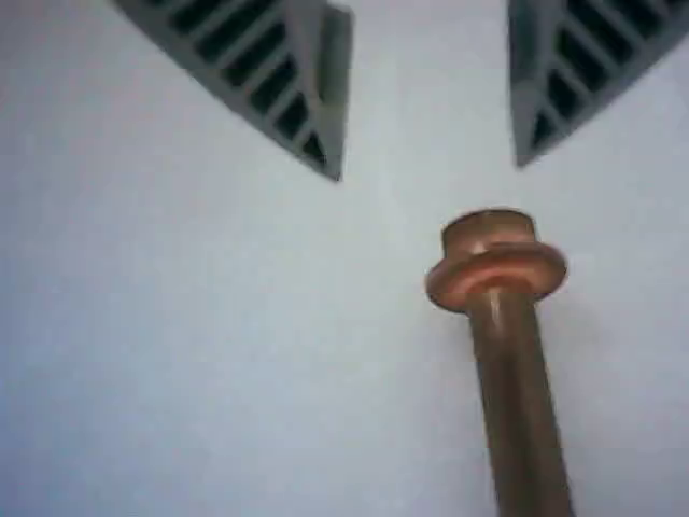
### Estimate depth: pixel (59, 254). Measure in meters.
approx. 0.167 meters

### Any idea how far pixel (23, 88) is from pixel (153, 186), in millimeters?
approx. 43 millimeters

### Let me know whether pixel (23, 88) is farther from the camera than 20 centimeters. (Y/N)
N

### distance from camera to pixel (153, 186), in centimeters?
approx. 15.5 centimeters

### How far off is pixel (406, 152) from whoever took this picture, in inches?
approx. 6.1 inches

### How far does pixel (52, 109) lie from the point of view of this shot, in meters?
approx. 0.139 meters

